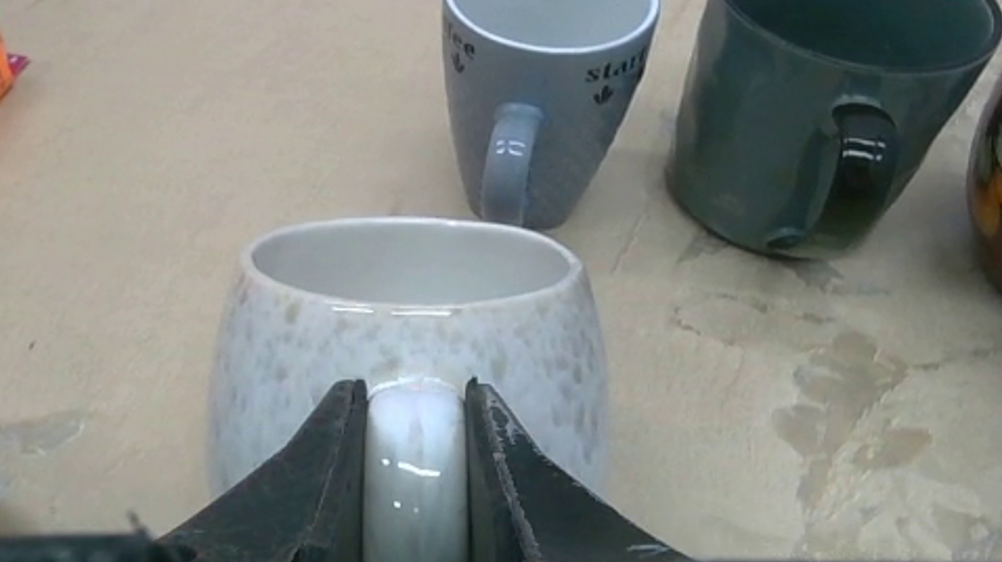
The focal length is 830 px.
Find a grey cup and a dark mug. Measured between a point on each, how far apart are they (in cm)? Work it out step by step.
Grey cup: at (548, 17), depth ≈ 28.8 cm
Dark mug: at (847, 40), depth ≈ 30.3 cm
Gap in the image plane ≈ 11.4 cm
Depth gap = 30.3 − 28.8 = 1.5 cm
Straight-line distance = √(gap in the image plane² + depth gap²) = √(11.4² + 1.5²) = 11.5 cm
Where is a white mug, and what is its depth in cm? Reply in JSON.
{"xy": [422, 313], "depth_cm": 15.2}
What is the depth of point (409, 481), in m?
0.117
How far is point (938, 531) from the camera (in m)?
0.240
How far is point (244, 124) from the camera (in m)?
0.357
